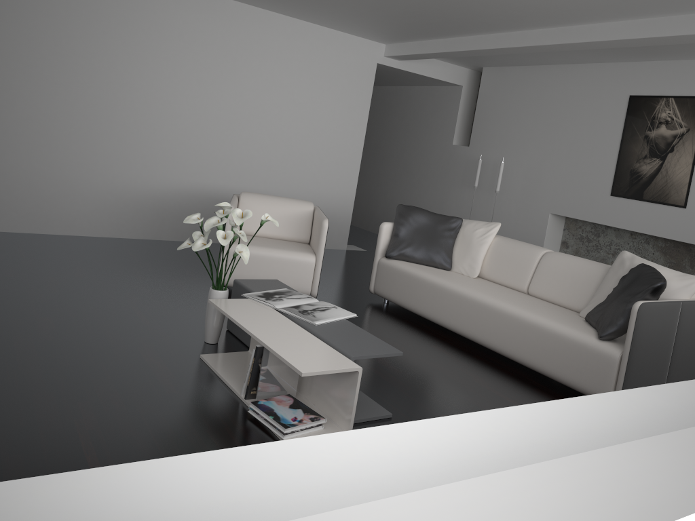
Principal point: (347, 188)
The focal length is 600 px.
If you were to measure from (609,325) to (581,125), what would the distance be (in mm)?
3439

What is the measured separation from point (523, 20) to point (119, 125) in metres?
3.77

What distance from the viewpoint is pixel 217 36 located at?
237 inches

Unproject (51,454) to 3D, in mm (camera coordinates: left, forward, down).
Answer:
(1023, 2064, 917)

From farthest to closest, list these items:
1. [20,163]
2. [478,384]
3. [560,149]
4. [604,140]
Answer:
[560,149] → [604,140] → [20,163] → [478,384]

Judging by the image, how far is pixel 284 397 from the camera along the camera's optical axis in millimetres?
2707

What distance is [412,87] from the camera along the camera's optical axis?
8.72 meters

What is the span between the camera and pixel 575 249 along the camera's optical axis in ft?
21.4

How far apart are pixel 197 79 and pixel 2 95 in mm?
1709

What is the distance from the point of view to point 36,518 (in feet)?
1.58

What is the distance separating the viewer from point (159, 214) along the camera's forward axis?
19.5ft

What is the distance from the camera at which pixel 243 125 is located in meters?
6.29

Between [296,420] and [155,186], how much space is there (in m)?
3.91

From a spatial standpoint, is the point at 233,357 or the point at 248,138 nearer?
the point at 233,357

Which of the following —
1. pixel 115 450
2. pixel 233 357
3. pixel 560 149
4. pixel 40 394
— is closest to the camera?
pixel 115 450

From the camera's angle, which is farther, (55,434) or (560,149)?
(560,149)

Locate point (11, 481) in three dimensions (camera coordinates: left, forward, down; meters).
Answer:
(0.29, 0.52, 0.26)

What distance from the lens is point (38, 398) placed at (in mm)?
2433

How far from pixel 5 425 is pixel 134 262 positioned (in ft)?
9.07

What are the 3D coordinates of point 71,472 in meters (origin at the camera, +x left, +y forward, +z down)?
(0.25, 0.55, 0.26)

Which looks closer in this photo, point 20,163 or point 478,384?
point 478,384

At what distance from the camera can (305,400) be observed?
278 centimetres

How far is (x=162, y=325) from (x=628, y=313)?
2645 millimetres
